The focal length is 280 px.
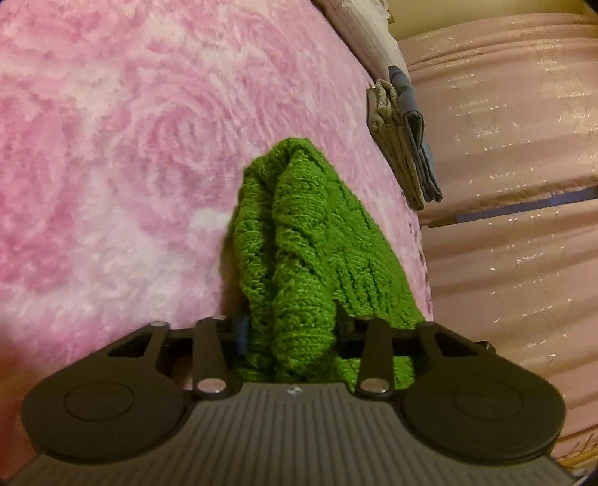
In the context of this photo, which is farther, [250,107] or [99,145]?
[250,107]

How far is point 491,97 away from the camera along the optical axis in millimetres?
1115

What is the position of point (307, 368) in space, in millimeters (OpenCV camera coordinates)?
(5, 50, 103)

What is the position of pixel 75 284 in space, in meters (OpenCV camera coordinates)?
(-0.079, 0.016, 0.079)

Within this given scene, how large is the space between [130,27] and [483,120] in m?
1.592

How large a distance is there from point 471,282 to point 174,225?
129.0cm

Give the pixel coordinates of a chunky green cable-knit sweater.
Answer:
[299, 239]

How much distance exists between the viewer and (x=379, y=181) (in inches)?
18.97

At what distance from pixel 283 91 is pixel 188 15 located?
0.130 m

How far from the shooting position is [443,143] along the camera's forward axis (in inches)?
49.74

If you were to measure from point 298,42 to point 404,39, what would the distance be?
1830 millimetres

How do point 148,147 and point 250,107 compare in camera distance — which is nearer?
point 148,147

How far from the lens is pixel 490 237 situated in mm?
1026

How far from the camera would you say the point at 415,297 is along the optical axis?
52.0 centimetres

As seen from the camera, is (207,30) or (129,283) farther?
(207,30)

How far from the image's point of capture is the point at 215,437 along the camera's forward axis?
1.75 inches

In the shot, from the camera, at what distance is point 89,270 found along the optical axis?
0.085m

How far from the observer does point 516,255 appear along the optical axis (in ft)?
3.122
